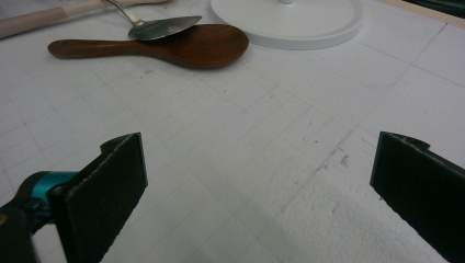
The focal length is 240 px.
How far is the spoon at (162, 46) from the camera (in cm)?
25.1
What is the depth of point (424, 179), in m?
0.069
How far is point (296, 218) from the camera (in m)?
0.151
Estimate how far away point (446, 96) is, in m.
0.224
